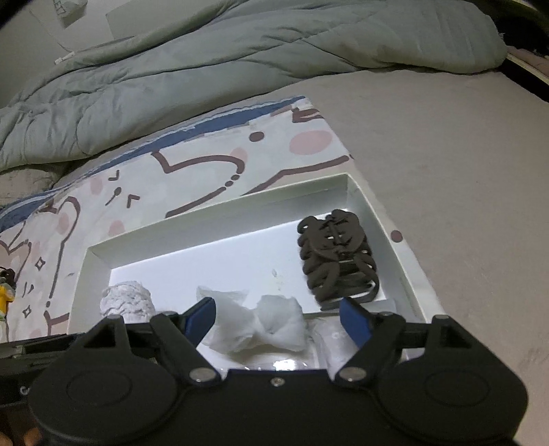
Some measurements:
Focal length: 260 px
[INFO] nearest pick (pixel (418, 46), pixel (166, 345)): Pixel (166, 345)
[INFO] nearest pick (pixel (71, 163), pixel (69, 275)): Pixel (69, 275)
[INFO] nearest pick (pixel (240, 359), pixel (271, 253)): Pixel (240, 359)
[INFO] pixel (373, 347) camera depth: 6.8cm
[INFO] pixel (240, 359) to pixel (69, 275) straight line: 31.8cm
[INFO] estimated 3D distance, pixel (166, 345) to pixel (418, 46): 78.8cm
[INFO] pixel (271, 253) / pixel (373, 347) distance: 19.2cm
